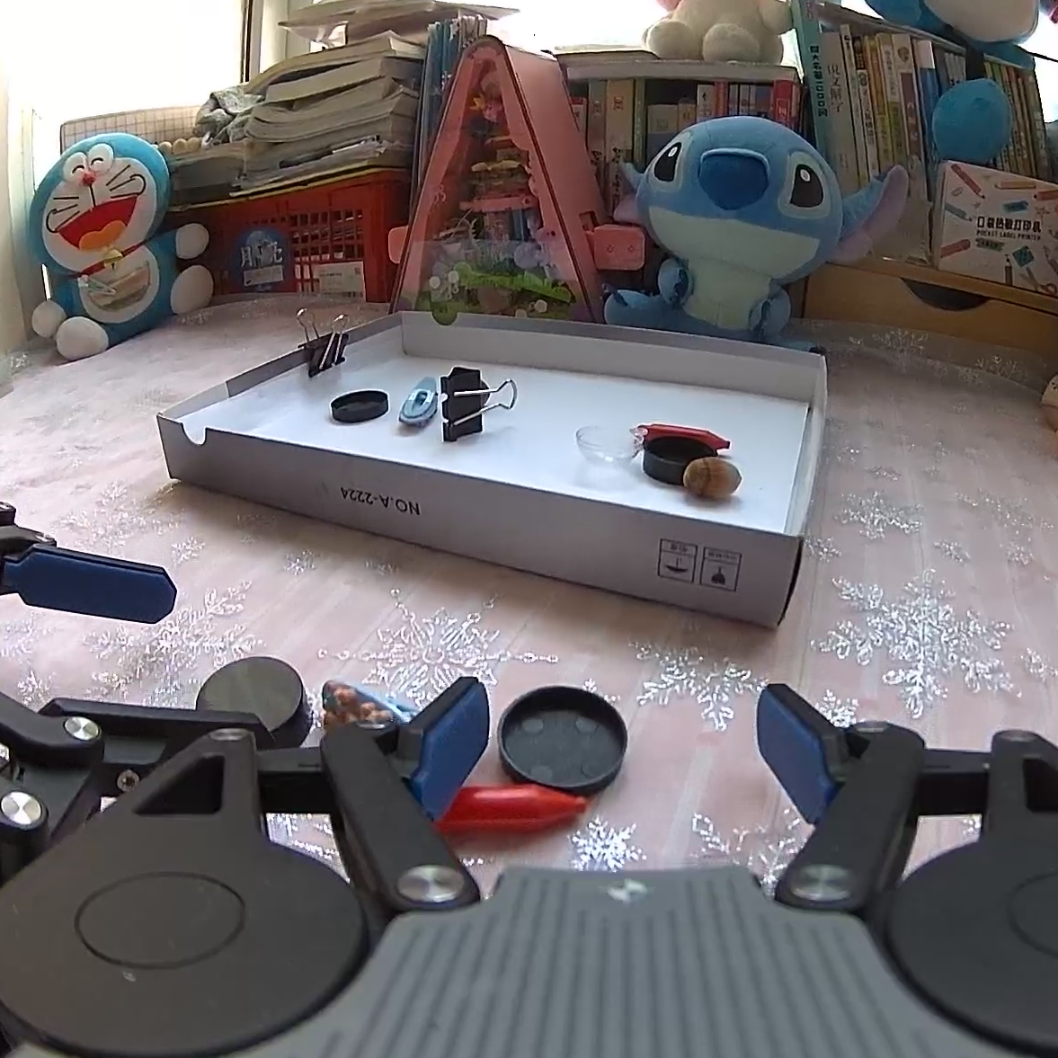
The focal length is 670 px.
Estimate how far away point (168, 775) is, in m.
0.068
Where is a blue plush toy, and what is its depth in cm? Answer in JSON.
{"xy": [744, 207], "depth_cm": 40.2}
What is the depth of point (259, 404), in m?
0.334
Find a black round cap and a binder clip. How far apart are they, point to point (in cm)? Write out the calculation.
Black round cap: pixel (355, 405), depth ≈ 36.0 cm
Binder clip: pixel (465, 397), depth ≈ 32.3 cm
Difference across the image ≈ 7.6 cm
Depth difference = 36.0 - 32.3 = 3.7 cm
Distance = sqrt(difference across the image^2 + depth difference^2) = sqrt(7.6^2 + 3.7^2) = 8.5 cm
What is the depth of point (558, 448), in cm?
32.6
